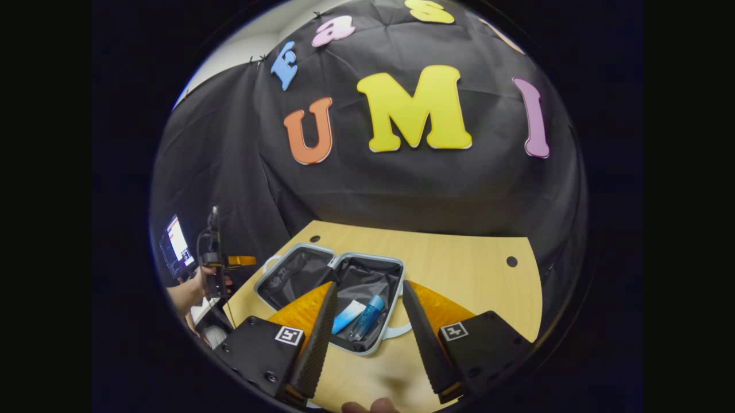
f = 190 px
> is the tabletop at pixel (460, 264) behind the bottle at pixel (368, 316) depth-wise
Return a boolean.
true
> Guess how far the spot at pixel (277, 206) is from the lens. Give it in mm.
784 millimetres or so.
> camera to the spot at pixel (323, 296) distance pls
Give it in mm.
Its depth is about 122 millimetres.
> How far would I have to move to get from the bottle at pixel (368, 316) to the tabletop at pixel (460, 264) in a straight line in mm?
About 336 millimetres, straight-line.
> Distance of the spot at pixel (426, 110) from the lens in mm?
Looks like 453 millimetres.
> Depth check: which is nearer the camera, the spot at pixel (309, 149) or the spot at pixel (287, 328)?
It's the spot at pixel (287, 328).
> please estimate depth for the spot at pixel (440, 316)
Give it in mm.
The camera is 91 millimetres from the spot at pixel (440, 316).
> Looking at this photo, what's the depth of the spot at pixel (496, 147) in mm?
I'd say 438 millimetres.
